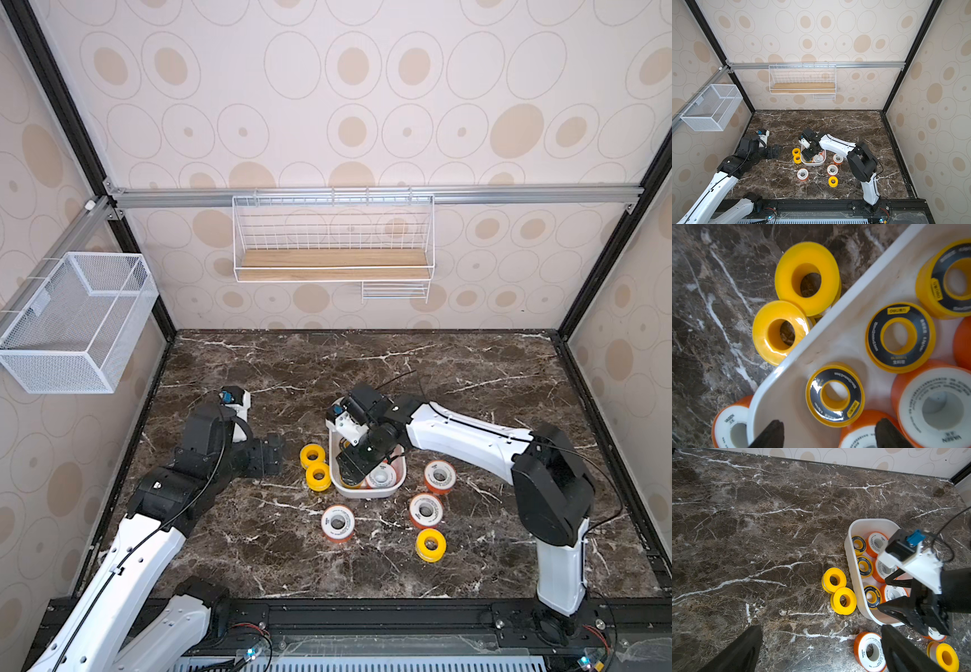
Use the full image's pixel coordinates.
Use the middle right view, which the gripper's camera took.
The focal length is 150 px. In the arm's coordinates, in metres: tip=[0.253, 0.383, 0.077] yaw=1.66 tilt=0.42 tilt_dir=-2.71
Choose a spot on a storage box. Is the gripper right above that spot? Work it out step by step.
Storage box: pixel (843, 332)
Going straight down, the gripper lands at: (838, 391)
Offset right in the image: about 0.004 m
Offset up in the image: about 0.058 m
Image right, in the arm's axes = (cos(yaw), sin(yaw)) = (cos(1.66), sin(1.66)) = (-0.089, 0.996)
Image up, in the arm's axes = (-sin(yaw), cos(yaw)) = (-0.996, -0.089)
Move = offset right * image right + offset up * image up = 0.004 * (-0.089, 0.996) + 0.058 * (-0.996, -0.089) = (-0.058, -0.001) m
Target = tip + move = (0.253, 0.383) + (-0.058, -0.001) = (0.195, 0.382) m
Distance to move = sqrt((-0.058)^2 + (-0.001)^2) = 0.058 m
Lined up (within 0.02 m)? 0.058 >= 0.02, so no
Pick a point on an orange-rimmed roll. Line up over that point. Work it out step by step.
Orange-rimmed roll: pixel (858, 439)
Going straight down, the gripper lands at: (838, 391)
Offset right in the image: about 0.020 m
Offset up in the image: about -0.031 m
Image right, in the arm's axes = (cos(yaw), sin(yaw)) = (cos(1.66), sin(1.66)) = (-0.089, 0.996)
Image up, in the arm's axes = (-sin(yaw), cos(yaw)) = (-0.996, -0.089)
Move = offset right * image right + offset up * image up = 0.020 * (-0.089, 0.996) + (-0.031) * (-0.996, -0.089) = (0.029, 0.023) m
Target = tip + move = (0.253, 0.383) + (0.029, 0.023) = (0.282, 0.406) m
Distance to move = sqrt(0.029^2 + 0.023^2) = 0.037 m
Lined up to begin with (within 0.02 m)? 0.037 >= 0.02, so no
